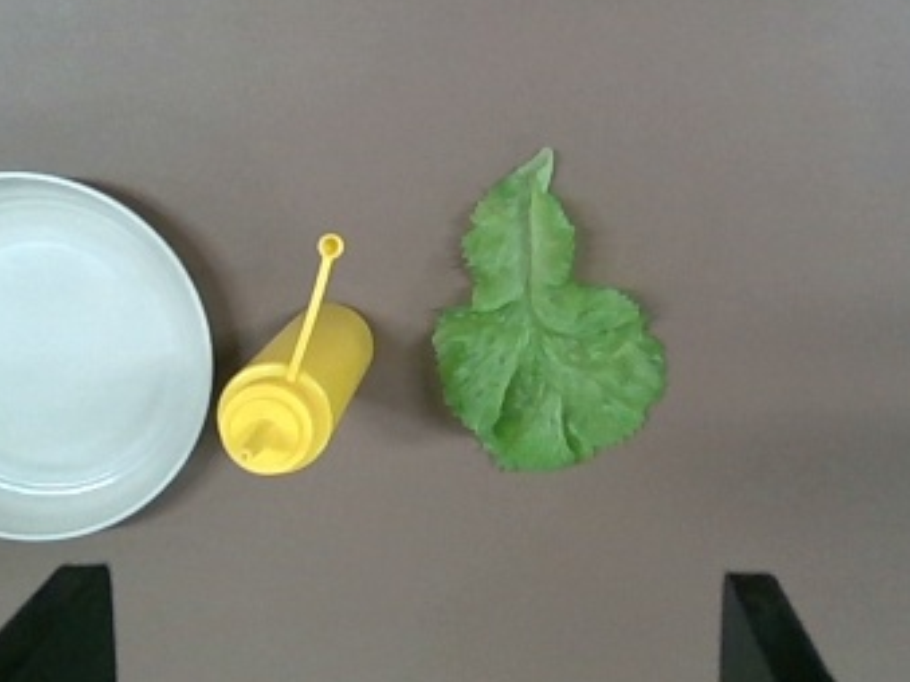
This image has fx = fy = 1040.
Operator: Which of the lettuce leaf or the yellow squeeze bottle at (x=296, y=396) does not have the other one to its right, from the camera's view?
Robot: The lettuce leaf
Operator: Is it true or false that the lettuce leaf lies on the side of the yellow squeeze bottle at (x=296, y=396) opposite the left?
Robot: True
